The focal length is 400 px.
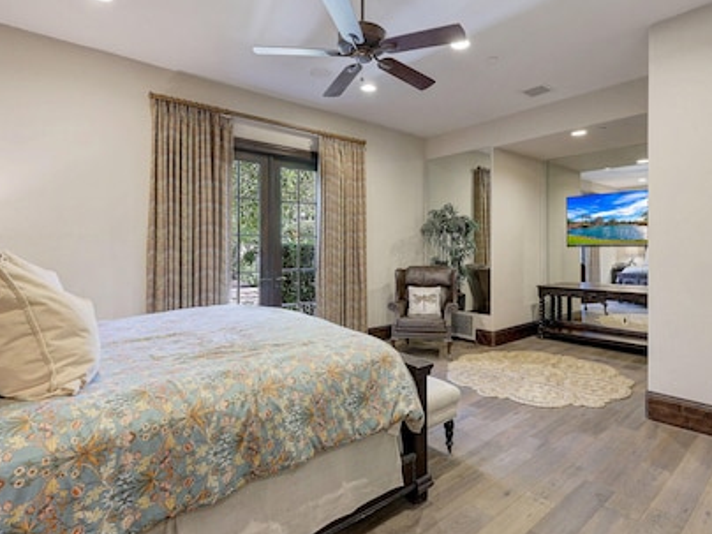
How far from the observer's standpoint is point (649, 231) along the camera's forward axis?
2658 mm

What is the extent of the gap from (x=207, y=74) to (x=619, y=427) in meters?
4.45

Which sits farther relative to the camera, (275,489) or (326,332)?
(326,332)

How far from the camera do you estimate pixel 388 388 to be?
185 centimetres

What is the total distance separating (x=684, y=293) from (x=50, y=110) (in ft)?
15.9

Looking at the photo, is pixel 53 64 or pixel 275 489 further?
pixel 53 64

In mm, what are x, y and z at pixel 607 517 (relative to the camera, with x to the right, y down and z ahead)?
(1178, 1154, 1810)

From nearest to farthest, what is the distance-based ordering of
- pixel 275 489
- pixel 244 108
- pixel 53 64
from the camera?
pixel 275 489
pixel 53 64
pixel 244 108

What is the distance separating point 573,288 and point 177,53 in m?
5.02

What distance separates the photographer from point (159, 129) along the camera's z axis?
371 cm

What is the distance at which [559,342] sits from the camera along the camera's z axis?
195 inches

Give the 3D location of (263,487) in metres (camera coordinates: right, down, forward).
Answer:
(-0.32, 0.81, 1.58)

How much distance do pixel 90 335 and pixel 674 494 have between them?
2714 mm

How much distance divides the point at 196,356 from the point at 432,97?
3583 millimetres

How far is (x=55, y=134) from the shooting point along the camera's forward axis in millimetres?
3353

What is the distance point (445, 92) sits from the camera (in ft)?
13.1

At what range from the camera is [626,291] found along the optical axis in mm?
4537

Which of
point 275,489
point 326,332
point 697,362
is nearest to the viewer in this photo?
point 275,489

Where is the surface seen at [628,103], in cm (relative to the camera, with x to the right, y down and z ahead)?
(264, -158, 356)

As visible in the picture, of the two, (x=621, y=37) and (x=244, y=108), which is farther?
(x=244, y=108)

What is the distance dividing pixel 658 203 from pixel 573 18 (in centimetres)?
142

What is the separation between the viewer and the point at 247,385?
5.00 ft

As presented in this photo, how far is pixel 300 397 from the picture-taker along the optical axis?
5.30 feet
